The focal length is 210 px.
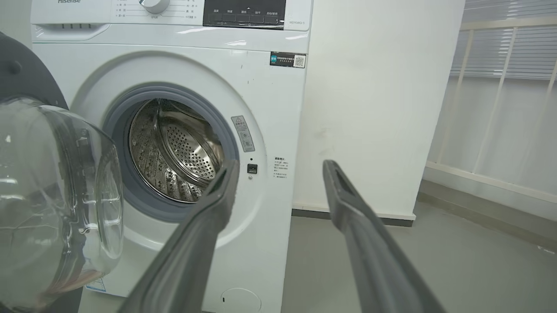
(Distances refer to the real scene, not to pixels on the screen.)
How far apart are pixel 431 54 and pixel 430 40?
6.1 cm

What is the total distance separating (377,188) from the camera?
1.100 meters

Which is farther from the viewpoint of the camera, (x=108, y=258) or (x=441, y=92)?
(x=441, y=92)

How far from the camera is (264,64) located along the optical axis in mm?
413

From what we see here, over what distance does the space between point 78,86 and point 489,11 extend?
5.680ft

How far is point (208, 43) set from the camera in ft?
1.351

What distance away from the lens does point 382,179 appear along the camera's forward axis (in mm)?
1085

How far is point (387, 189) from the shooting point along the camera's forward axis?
1.098 metres

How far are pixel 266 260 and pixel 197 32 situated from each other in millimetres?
538

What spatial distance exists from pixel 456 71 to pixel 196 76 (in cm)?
146.8

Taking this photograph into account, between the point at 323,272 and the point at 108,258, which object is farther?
the point at 323,272

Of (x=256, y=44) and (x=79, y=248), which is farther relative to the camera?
(x=256, y=44)

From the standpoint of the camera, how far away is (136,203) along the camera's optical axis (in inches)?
21.82

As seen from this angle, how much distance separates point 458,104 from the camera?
1.278 meters

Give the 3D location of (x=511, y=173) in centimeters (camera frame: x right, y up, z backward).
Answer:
(133.5, -9.9, -115.3)

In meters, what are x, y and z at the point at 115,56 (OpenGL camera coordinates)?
(-0.330, 0.205, -0.431)

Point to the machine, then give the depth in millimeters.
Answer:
(269, 99), 430 millimeters

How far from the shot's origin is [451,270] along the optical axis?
87.3 centimetres
